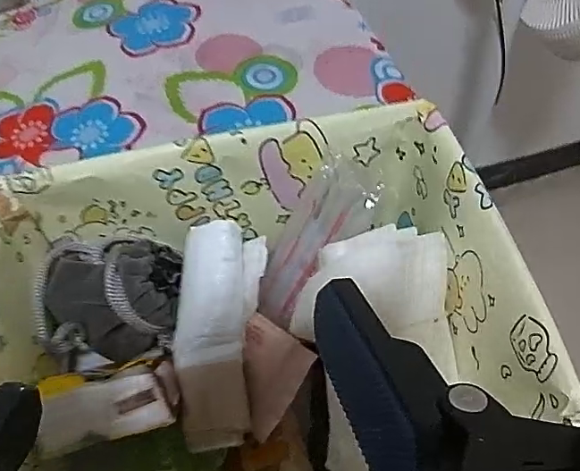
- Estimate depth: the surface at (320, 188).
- The depth is 0.223 meters.
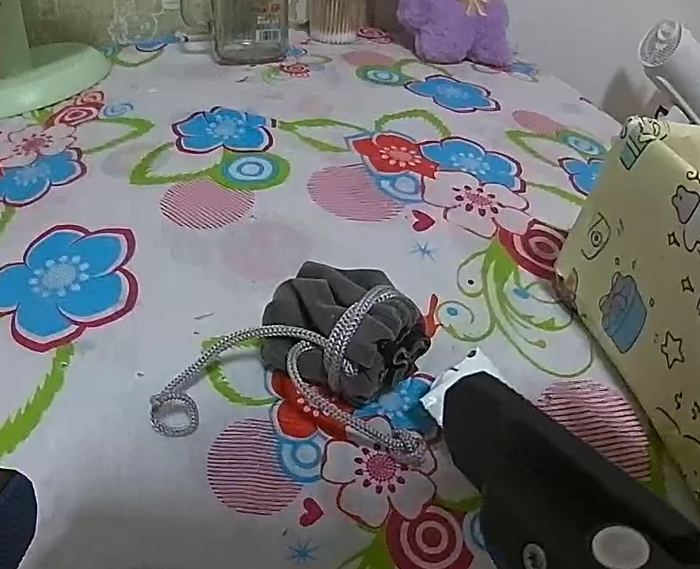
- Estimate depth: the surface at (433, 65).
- The depth is 0.538 meters.
